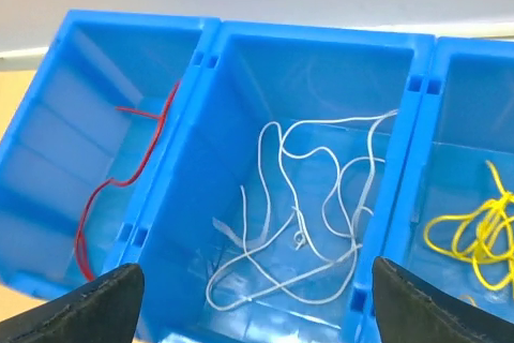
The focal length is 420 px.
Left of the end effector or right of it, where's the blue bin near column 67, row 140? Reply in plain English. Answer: Relative to the gripper, the blue bin near column 67, row 140 is on the left.
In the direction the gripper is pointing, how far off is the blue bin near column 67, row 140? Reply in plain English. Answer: The axial distance from the jaws to the blue bin near column 67, row 140 is 215 mm.
